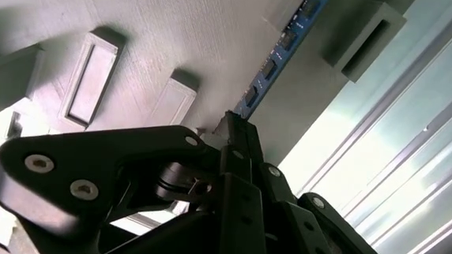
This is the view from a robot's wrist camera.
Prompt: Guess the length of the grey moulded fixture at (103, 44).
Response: It measures roughly 59 mm.

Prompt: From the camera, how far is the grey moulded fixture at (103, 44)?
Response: About 162 mm.

